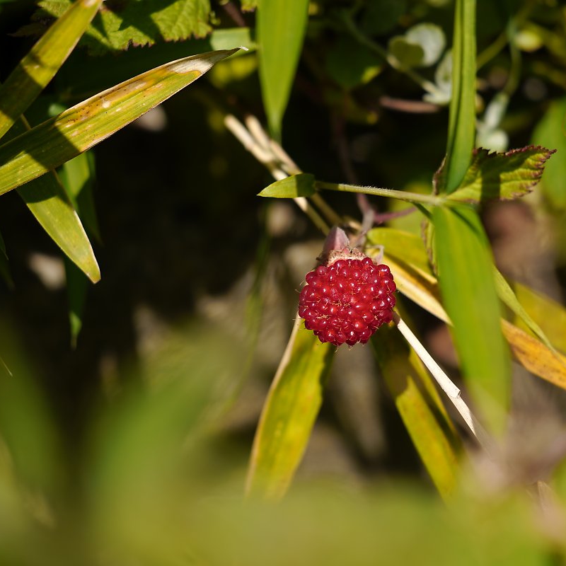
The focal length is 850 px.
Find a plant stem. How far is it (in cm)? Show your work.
Pixel: (381, 192)
Endpoints: (315, 182), (444, 201)
Apparent size = √((444 − 315)² + (201 − 182)²) = 130 px
Real size ≈ 2.0 cm
Distance = focal length × real size / apparent size = 850 × 2.0 / 130 = 13.1 cm
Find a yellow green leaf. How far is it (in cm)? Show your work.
Pixel: (289, 414)
Endpoints: (263, 496), (313, 335)
Apparent size = √((313 − 263)² + (496 − 335)²) = 169 px
Real size ≈ 3.1 cm
Distance = focal length × real size / apparent size = 850 × 3.1 / 169 = 15.6 cm
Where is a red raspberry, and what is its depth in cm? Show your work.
Pixel: (347, 299)
Endpoints: (304, 322), (391, 276)
Apparent size = √((391 − 304)² + (322 − 276)²) = 98 px
Real size ≈ 1.5 cm
Distance = focal length × real size / apparent size = 850 × 1.5 / 98 = 13.0 cm
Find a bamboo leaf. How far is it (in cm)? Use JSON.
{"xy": [71, 133], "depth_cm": 12.5}
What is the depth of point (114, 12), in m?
0.131
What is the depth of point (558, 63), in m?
0.184
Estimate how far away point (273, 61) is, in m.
0.110
